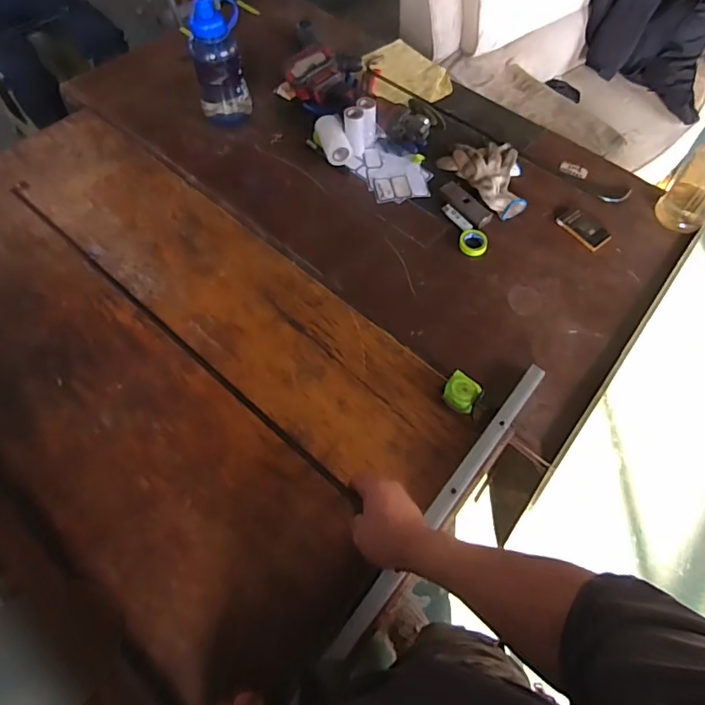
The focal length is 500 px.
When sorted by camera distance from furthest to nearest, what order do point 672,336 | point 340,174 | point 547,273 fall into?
point 672,336, point 340,174, point 547,273

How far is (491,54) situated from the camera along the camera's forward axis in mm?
1564

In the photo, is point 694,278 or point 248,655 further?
point 694,278

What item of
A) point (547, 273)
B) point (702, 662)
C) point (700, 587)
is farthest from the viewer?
point (700, 587)

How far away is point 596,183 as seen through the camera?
40.47 inches

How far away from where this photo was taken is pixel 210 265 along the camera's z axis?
0.959 metres

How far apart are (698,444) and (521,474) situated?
56.9cm

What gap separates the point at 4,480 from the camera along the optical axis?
0.822 meters

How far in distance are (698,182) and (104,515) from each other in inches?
45.29

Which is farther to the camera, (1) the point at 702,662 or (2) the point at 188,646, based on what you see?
(2) the point at 188,646

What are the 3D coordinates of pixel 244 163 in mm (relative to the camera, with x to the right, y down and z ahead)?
(-229, -413, 1068)

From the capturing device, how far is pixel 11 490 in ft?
2.680

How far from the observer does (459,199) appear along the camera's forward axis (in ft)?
3.227

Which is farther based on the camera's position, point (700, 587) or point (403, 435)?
point (700, 587)

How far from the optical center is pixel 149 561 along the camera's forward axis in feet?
2.484

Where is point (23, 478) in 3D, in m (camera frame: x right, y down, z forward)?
(-0.475, 0.175, 0.823)

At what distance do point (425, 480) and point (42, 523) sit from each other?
0.550 m

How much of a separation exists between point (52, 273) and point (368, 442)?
2.112 ft

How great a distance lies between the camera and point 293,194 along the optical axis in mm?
1023

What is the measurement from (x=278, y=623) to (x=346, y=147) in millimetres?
851

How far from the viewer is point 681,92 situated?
5.428 ft

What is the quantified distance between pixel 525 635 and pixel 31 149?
1.241 m

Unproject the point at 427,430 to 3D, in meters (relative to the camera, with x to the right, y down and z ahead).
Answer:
(0.125, 0.119, 0.817)
